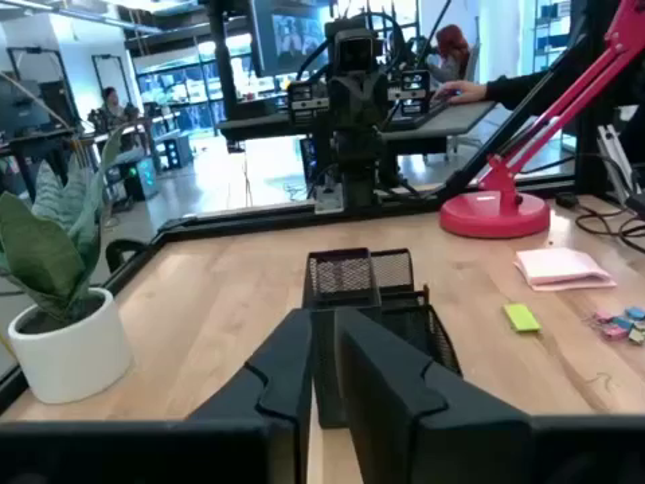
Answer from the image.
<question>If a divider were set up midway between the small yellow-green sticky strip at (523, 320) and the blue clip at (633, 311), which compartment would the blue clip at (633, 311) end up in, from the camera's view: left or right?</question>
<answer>right</answer>
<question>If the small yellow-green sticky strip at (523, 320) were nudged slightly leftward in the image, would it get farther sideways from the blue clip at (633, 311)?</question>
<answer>yes</answer>
